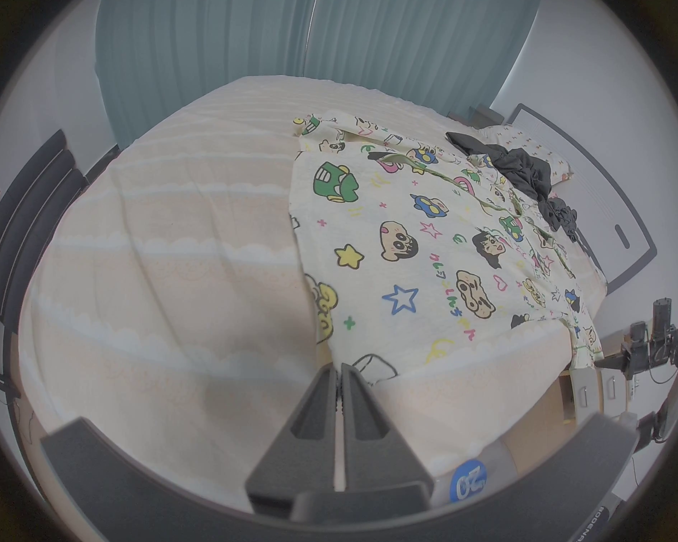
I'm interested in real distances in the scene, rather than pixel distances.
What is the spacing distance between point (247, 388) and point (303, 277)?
0.242 ft

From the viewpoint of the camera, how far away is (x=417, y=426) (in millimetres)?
86

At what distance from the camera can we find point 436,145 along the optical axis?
0.388 meters

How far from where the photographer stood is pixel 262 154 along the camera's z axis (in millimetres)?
201

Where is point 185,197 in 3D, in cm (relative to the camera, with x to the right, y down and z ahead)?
(-14.7, -7.1, 14.0)

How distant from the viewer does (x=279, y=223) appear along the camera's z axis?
0.144 m

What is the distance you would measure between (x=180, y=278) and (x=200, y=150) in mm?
211

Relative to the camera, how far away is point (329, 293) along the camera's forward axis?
0.368 feet

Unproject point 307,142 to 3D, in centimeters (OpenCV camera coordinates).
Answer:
(-4.2, -17.1, 21.5)

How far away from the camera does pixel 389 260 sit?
135mm

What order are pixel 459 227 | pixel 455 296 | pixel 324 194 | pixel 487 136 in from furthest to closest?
pixel 487 136 → pixel 459 227 → pixel 324 194 → pixel 455 296

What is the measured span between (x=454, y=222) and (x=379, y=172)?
10.3cm

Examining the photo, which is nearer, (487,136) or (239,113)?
(239,113)

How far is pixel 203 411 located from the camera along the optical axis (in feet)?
0.223

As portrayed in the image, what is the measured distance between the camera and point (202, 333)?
89mm

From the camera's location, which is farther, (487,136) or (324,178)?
(487,136)

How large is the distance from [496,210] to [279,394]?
35.3cm

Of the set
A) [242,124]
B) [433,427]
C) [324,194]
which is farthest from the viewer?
[242,124]

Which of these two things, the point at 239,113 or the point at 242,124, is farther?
the point at 239,113

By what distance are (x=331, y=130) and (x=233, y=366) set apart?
0.936 ft

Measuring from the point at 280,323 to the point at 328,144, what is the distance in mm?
236

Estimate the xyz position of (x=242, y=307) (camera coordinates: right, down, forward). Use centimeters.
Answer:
(-5.8, 2.2, 10.3)

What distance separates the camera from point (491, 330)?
5.07 inches
